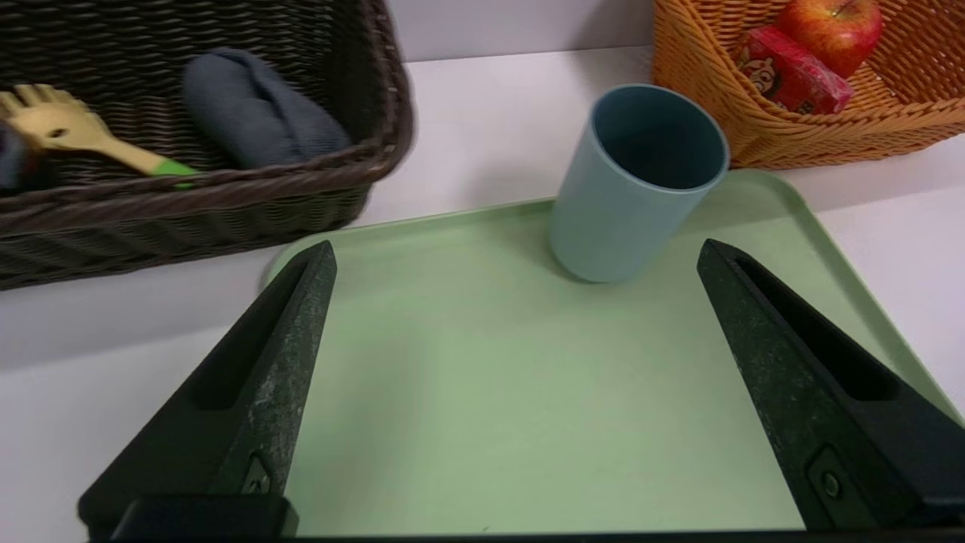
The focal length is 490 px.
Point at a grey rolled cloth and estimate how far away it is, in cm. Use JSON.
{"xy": [256, 113], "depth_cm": 29.3}
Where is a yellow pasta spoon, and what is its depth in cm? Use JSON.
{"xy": [68, 135], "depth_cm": 28.7}
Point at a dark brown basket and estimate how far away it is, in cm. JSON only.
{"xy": [225, 195], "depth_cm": 20.9}
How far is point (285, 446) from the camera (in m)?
0.087
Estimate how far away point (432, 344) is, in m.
0.283
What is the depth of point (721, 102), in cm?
32.0
